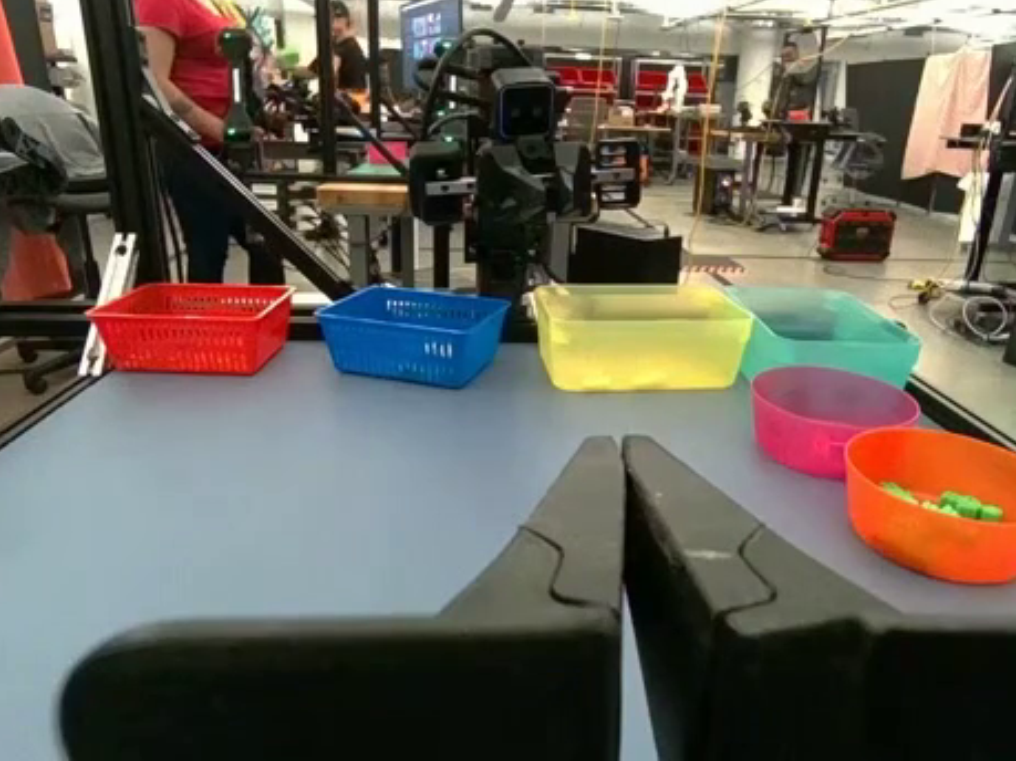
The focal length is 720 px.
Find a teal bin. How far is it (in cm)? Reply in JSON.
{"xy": [800, 308], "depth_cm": 76.1}
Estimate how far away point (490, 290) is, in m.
0.760
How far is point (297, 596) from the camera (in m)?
0.361
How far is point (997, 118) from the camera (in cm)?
361.2
